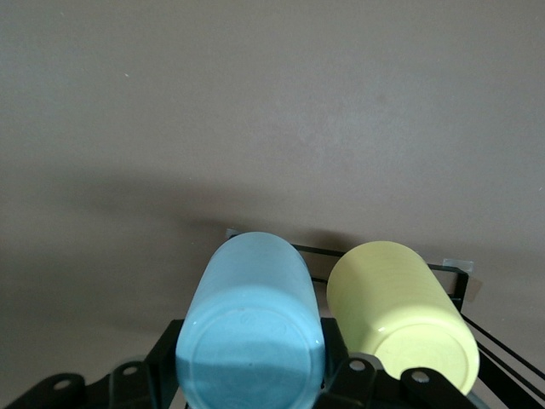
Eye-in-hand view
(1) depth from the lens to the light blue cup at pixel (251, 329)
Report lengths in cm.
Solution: 13 centimetres
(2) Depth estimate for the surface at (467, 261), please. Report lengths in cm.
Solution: 32 centimetres
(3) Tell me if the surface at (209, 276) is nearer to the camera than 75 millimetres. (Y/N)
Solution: N
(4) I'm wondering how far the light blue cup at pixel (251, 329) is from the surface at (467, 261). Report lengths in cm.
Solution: 27 centimetres
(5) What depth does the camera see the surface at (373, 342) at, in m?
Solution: 0.15 metres
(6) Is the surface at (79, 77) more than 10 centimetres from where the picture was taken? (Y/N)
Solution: Y
